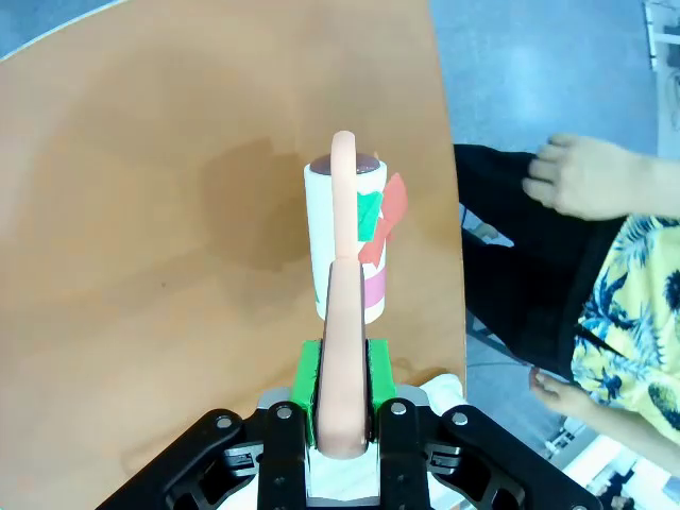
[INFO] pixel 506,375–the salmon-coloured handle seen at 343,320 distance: 215.4 centimeters
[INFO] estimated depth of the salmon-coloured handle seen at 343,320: 14.4 centimeters
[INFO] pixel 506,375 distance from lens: 197.7 centimeters
